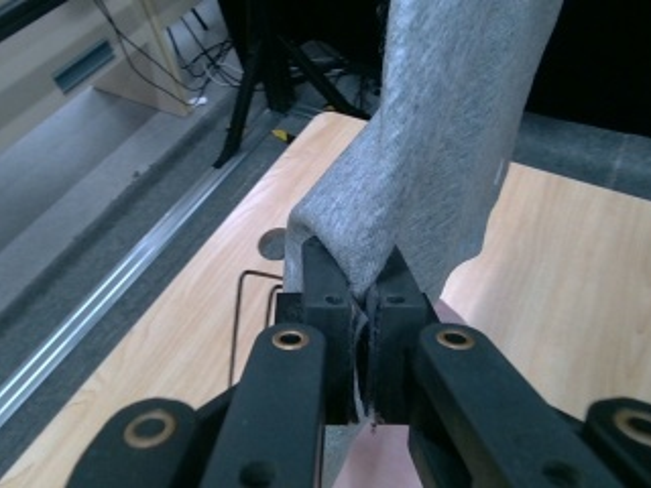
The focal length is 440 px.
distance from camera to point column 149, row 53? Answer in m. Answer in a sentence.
From the lens, point column 149, row 53 is about 1.456 m away.
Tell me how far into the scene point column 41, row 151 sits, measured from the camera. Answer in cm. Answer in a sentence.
Point column 41, row 151 is at a depth of 161.8 cm.
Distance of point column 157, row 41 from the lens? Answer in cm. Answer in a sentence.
Point column 157, row 41 appears at a camera distance of 144.4 cm.
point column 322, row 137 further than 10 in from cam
Yep
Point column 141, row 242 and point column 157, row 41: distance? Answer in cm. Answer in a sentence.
Measured in 3D, the distance from point column 141, row 242 to point column 157, row 41 is 68.9 cm.
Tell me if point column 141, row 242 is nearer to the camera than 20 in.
Nope
